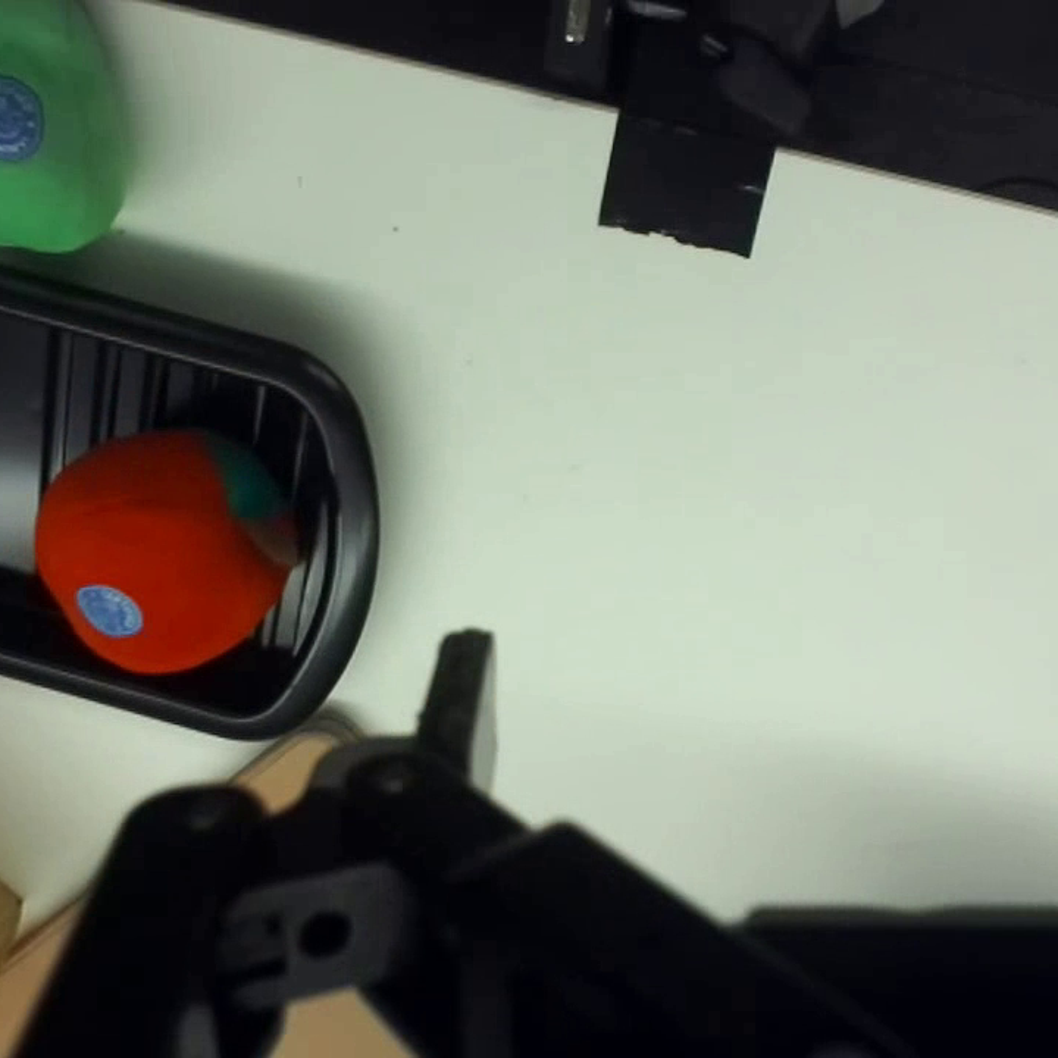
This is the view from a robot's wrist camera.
(1) Width across the orange plush toy at (165, 523), please. [centimetres]
Solution: 7.5 cm
(2) How far does the orange plush toy at (165, 523) lie from the point of view of this shot? [centimetres]
Solution: 31.9 cm
